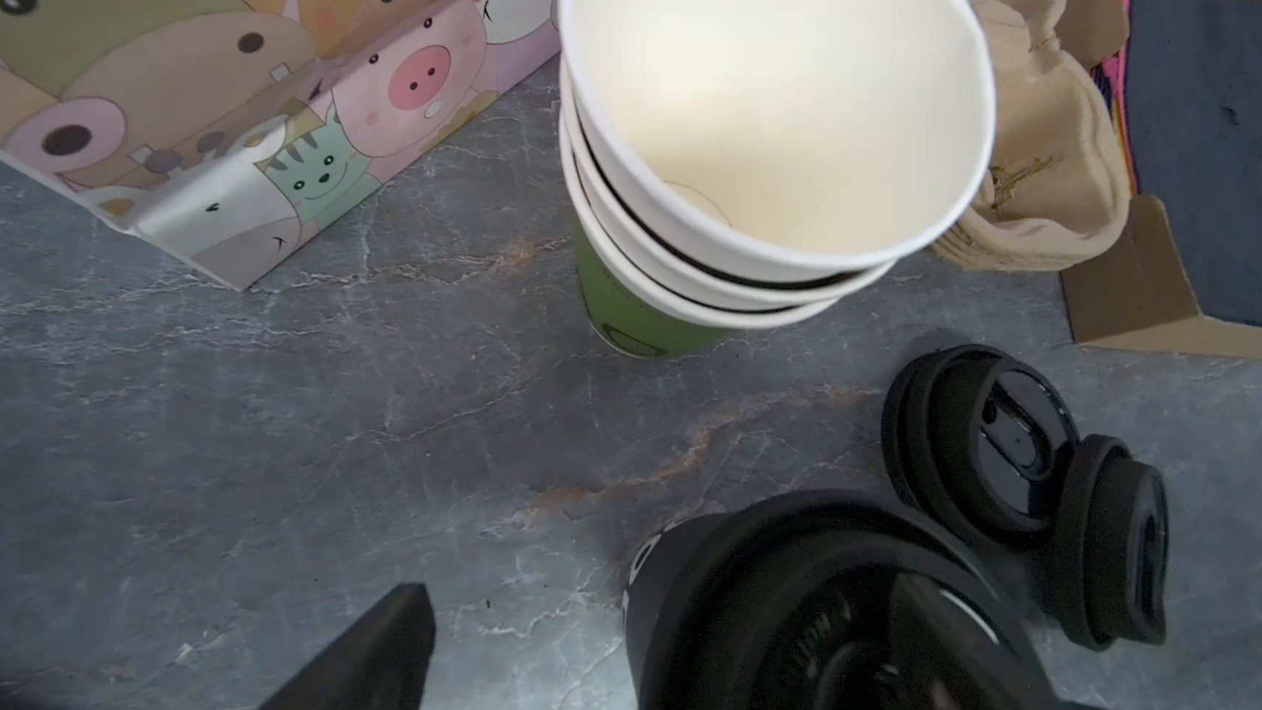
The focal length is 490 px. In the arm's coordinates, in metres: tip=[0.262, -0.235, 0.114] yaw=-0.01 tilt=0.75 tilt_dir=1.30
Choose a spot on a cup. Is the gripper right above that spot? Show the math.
Cup: pixel (812, 631)
Going straight down, the gripper lands at: (582, 535)
Offset right in the image ~ 0.026 m
Offset up in the image ~ -0.002 m
Image right, in the arm's axes = (cos(yaw), sin(yaw)) = (cos(-0.01), sin(-0.01)) = (1.000, -0.010)
Image up, in the arm's axes = (-sin(yaw), cos(yaw)) = (0.010, 1.000)
Move = offset right * image right + offset up * image up = 0.026 * (1.000, -0.010) + (-0.002) * (0.010, 1.000) = (0.026, -0.002) m
Target = tip + move = (0.262, -0.235) + (0.026, -0.002) = (0.288, -0.237) m
Length of the move = sqrt(0.026**2 + (-0.002)**2) = 0.026 m
Lined up (within 0.02 m)? 0.026 >= 0.02, so no
